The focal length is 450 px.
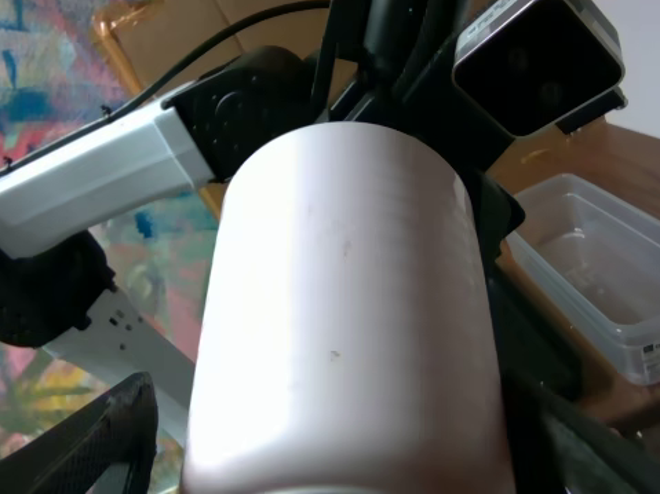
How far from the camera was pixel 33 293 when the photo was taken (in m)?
0.32

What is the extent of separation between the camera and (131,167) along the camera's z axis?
0.26 m

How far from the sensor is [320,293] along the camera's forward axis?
3.16 inches

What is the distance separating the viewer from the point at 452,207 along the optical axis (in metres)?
0.10

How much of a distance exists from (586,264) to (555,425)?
2.150 ft

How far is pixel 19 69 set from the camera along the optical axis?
0.85 meters

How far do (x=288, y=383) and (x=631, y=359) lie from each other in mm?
500

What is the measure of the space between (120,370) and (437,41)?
0.35 m

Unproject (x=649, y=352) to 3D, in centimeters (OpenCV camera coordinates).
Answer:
(31.4, 10.4, 43.8)

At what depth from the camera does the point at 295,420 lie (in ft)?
0.23

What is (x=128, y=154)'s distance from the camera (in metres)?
0.26

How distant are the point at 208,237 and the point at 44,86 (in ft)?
1.43

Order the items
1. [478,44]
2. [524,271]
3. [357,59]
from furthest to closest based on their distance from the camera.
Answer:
1. [524,271]
2. [357,59]
3. [478,44]

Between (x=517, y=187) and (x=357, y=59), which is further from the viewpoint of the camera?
(x=517, y=187)

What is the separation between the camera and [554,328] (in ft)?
1.88

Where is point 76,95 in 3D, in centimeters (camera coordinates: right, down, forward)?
(-50.8, -30.4, 88.3)

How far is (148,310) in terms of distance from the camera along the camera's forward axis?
103.1 centimetres

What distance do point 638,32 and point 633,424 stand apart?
64.7cm

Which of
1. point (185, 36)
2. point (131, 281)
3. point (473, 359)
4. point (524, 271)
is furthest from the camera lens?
point (131, 281)

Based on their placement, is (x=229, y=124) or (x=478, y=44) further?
(x=229, y=124)

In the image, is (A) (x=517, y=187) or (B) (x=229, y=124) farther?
(A) (x=517, y=187)

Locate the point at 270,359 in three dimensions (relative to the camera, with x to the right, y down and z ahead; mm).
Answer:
(-10, 19, 75)

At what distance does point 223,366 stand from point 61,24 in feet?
3.29
